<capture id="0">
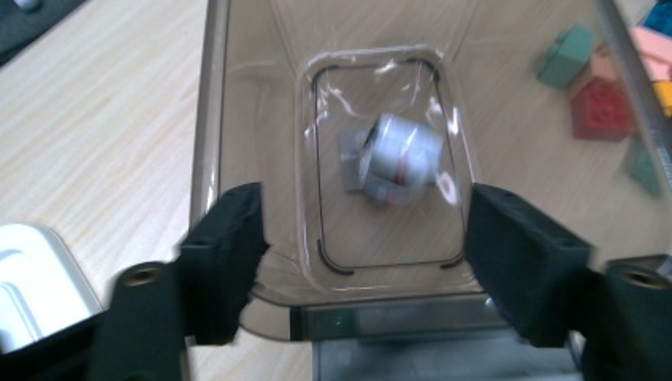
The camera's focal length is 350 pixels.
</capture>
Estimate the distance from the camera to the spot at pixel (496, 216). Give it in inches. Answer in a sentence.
The spot at pixel (496, 216) lies at roughly 3.2 in from the camera.
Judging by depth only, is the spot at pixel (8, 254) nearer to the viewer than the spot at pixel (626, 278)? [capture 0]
no
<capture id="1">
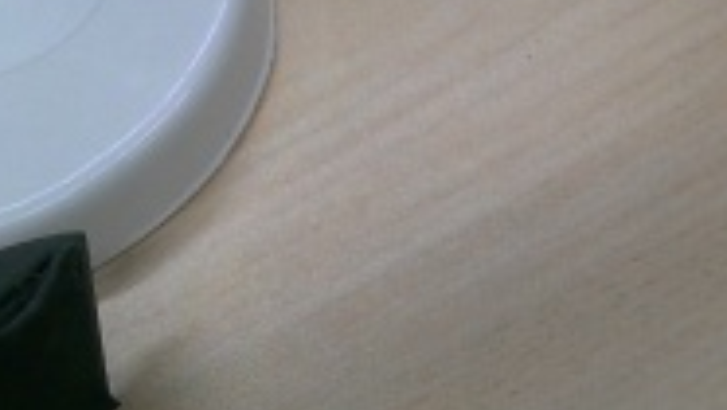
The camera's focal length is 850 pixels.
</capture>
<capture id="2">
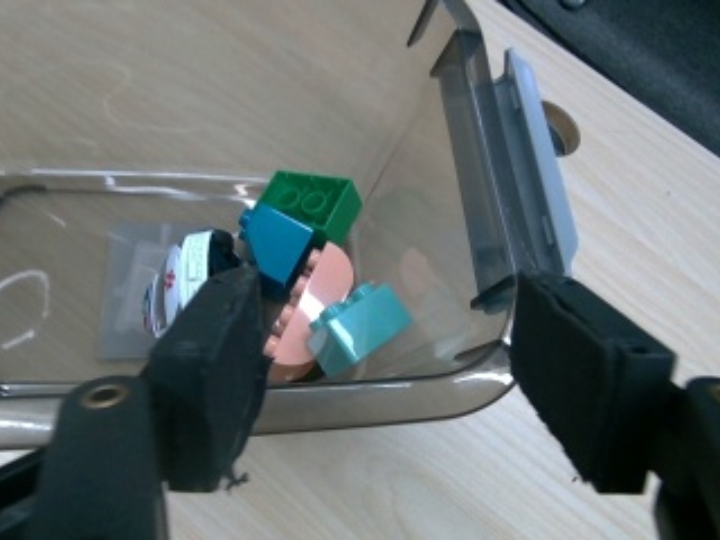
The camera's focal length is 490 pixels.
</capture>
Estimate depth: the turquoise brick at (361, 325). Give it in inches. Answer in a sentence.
The photo places the turquoise brick at (361, 325) at a depth of 7.4 in.
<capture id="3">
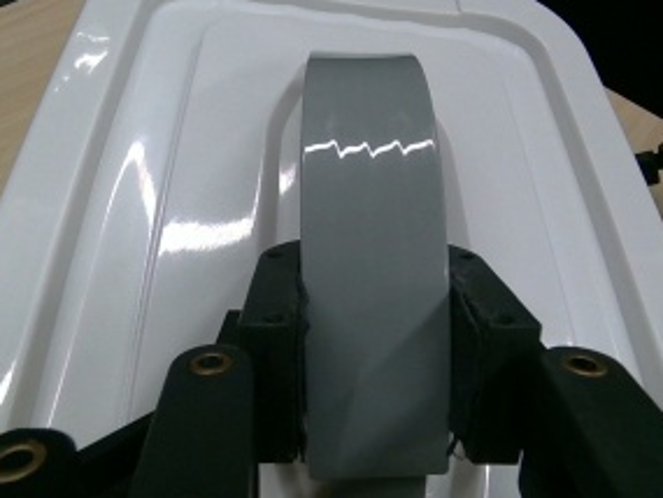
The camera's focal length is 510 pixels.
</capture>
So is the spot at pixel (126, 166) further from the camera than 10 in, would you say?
no
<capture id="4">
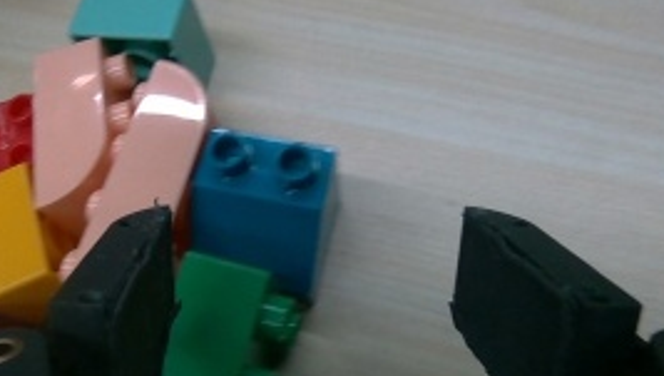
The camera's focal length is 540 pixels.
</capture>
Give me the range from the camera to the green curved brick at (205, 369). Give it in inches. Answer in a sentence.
The distance between the lens and the green curved brick at (205, 369) is 4.3 in.
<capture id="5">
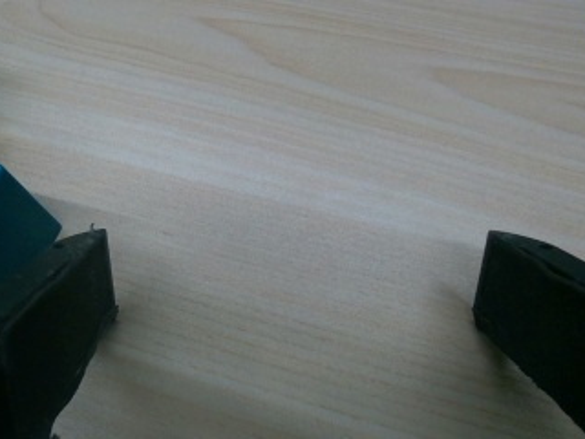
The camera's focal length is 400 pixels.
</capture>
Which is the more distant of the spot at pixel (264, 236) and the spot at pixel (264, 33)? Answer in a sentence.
Of the spot at pixel (264, 236) and the spot at pixel (264, 33), the one farther from the camera is the spot at pixel (264, 33).
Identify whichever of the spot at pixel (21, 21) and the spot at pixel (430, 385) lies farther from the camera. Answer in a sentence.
Of the spot at pixel (21, 21) and the spot at pixel (430, 385), the one sitting further away is the spot at pixel (21, 21).
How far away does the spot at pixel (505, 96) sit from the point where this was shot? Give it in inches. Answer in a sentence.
The camera sees the spot at pixel (505, 96) at a depth of 5.4 in.
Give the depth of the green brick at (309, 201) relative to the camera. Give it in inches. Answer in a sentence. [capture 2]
Looking through the camera, the green brick at (309, 201) is about 9.7 in away.
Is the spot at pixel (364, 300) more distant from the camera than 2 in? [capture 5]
yes
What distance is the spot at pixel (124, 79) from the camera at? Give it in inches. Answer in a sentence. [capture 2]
As far as I can tell, the spot at pixel (124, 79) is 10.9 in from the camera.
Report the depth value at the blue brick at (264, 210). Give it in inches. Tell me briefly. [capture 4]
The blue brick at (264, 210) sits 4.8 in from the camera.
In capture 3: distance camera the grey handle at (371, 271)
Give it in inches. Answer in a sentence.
The scene depth at the grey handle at (371, 271) is 3.5 in.
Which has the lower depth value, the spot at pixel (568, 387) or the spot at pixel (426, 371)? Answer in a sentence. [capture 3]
Of the two, the spot at pixel (568, 387) and the spot at pixel (426, 371), the one nearest the camera is the spot at pixel (568, 387).
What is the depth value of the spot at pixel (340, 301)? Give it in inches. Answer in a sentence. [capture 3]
The camera sees the spot at pixel (340, 301) at a depth of 3.4 in.
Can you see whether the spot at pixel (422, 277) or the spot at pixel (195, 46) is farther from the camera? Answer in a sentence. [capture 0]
When the spot at pixel (422, 277) and the spot at pixel (195, 46) are compared by camera distance, the farther is the spot at pixel (195, 46).
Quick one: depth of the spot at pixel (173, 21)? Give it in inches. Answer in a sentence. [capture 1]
The distance from the camera to the spot at pixel (173, 21) comes out to 4.4 in.
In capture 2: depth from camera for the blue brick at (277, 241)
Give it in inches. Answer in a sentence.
The blue brick at (277, 241) has a depth from the camera of 8.9 in.
